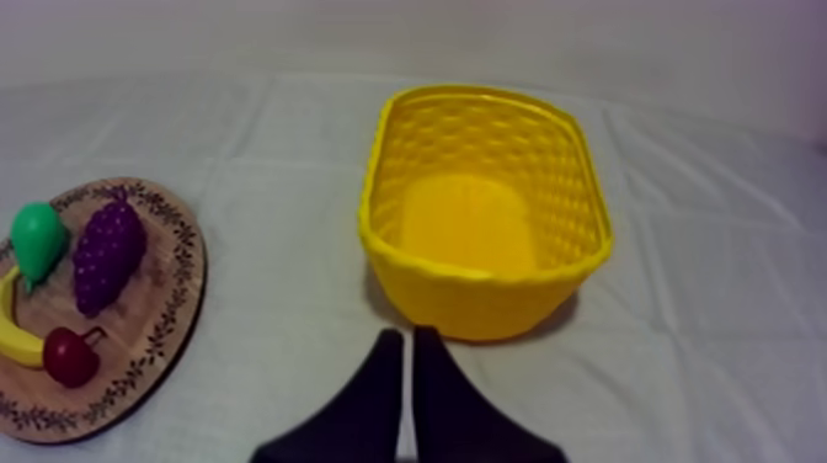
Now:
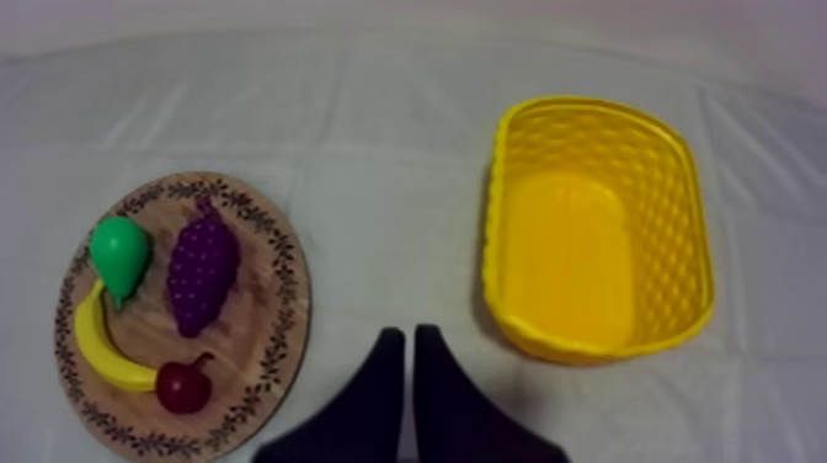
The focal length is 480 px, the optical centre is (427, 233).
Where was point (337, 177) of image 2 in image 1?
[245, 183]
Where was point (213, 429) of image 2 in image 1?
[93, 402]
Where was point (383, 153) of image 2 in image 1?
[289, 163]
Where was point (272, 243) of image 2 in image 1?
[176, 233]
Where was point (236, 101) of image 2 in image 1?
[165, 127]
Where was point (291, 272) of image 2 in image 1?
[189, 256]
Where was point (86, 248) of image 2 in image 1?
[9, 241]
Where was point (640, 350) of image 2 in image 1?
[528, 277]
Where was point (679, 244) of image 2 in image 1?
[576, 209]
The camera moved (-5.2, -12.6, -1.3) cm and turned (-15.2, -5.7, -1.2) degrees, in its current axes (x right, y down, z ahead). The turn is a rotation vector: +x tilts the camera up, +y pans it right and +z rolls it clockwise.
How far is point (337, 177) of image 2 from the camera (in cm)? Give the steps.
Match in image 1: (245, 183)
Lens distortion: too large to triangulate
Depth by eye ~ 47.8 cm
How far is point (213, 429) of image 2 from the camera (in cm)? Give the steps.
Match in image 1: (93, 402)
Lens distortion: too large to triangulate
Depth by eye ~ 36.2 cm
